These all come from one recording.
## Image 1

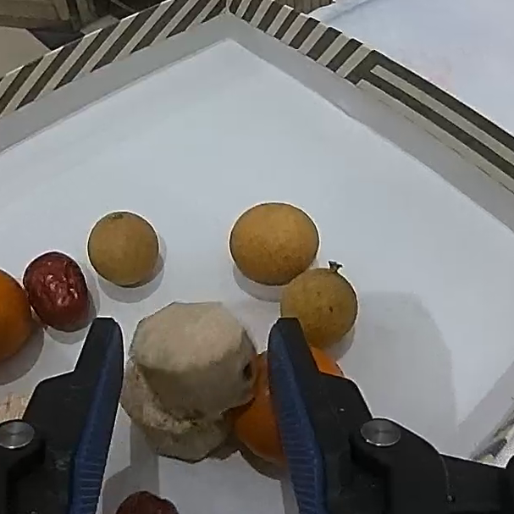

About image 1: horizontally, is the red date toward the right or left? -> left
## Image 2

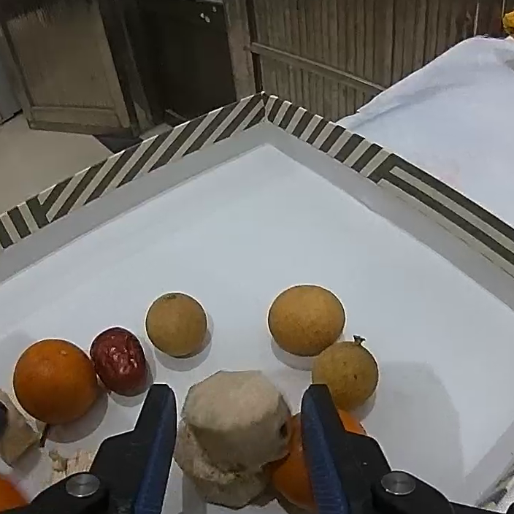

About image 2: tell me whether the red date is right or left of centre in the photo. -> left
